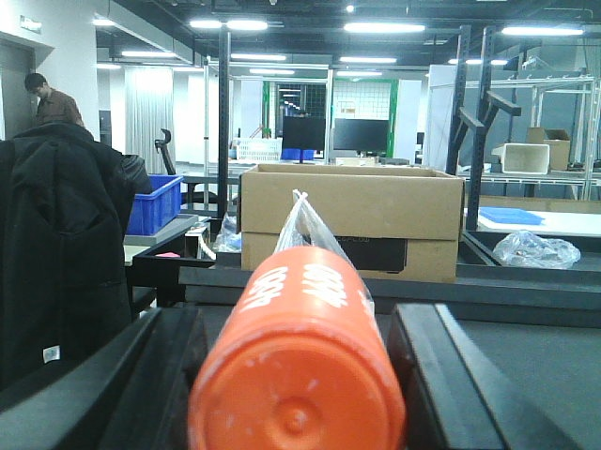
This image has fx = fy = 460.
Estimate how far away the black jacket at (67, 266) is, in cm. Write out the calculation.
Real size ≈ 56.5 cm
Edge pixels: (67, 124), (67, 359)
Size in the image = 359 − 124 = 235 px
Depth = focal length × real size ÷ size in the image = 460 × 56.5 ÷ 235 = 110.6 cm
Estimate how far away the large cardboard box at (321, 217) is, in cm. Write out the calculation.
Real size ≈ 45.4 cm
Edge pixels: (240, 213), (461, 226)
Size in the image = √((461 − 240)² + (226 − 213)²) = 221 px
Depth = focal length × real size ÷ size in the image = 460 × 45.4 ÷ 221 = 94.5 cm
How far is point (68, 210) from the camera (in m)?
1.027
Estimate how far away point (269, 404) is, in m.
0.081
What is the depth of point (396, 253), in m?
0.966
